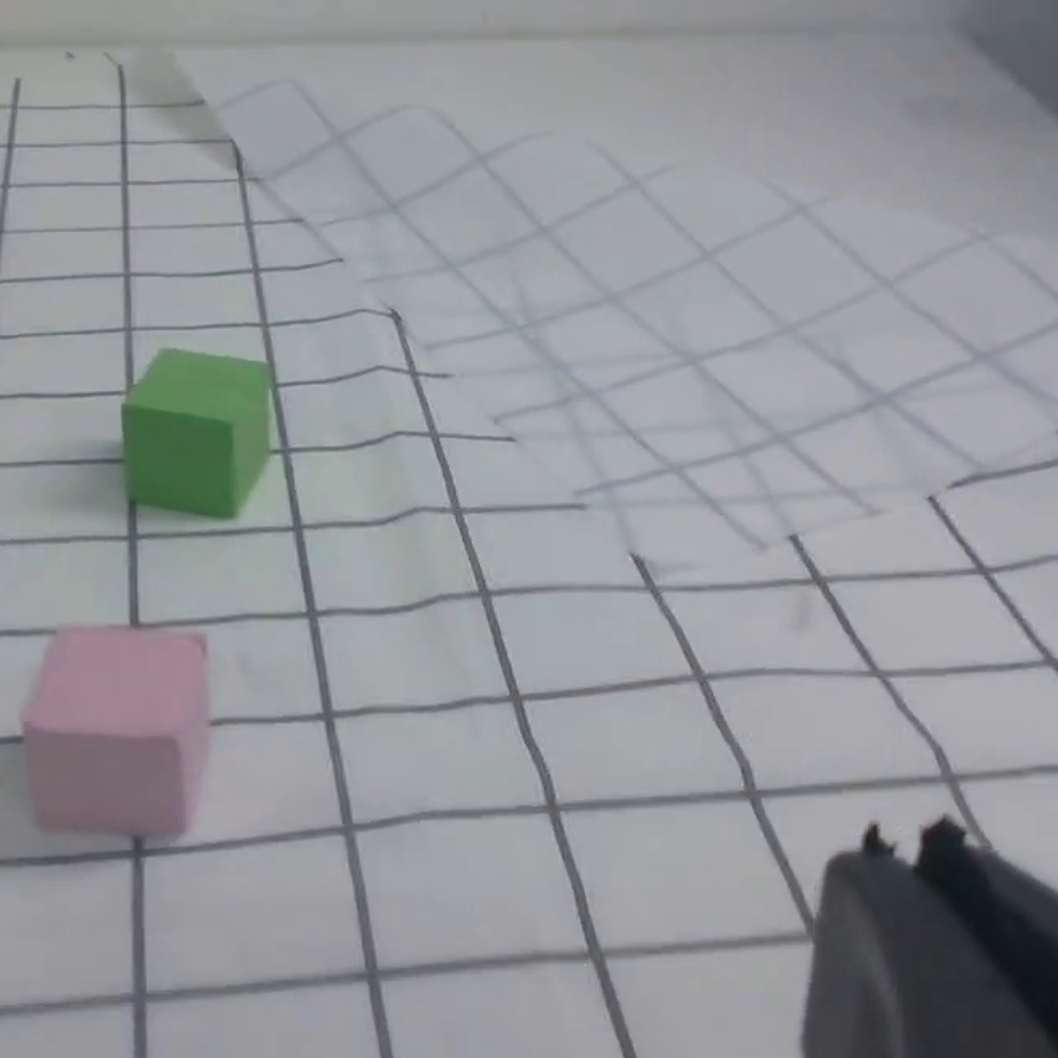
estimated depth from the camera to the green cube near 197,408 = 40 cm.
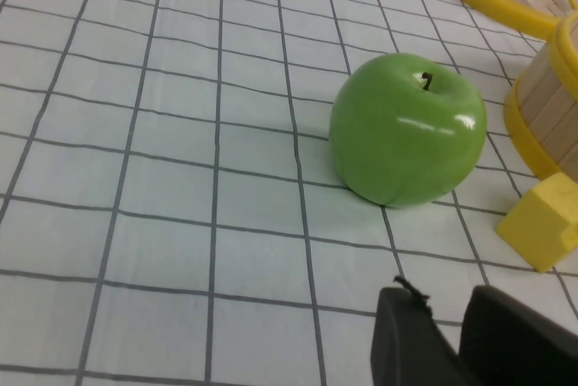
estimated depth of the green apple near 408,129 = 25 cm.
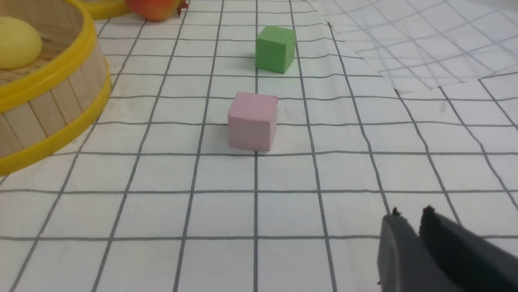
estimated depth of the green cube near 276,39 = 37 cm.
